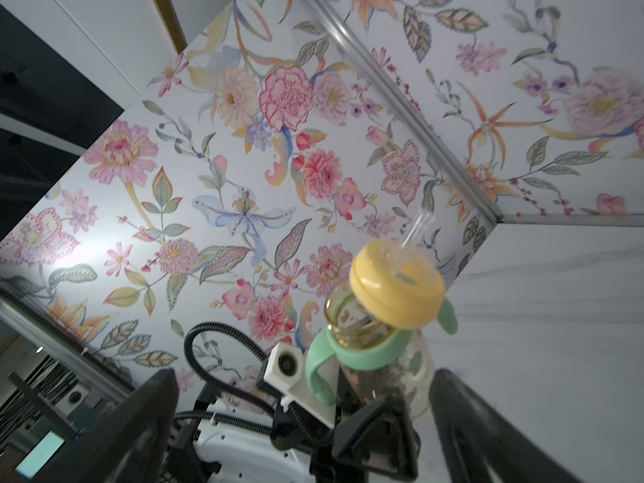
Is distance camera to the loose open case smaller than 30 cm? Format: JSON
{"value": null}
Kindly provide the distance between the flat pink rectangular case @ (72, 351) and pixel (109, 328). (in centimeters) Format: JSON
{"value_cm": null}
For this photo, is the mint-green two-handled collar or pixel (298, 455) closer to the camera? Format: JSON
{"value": "mint-green two-handled collar"}
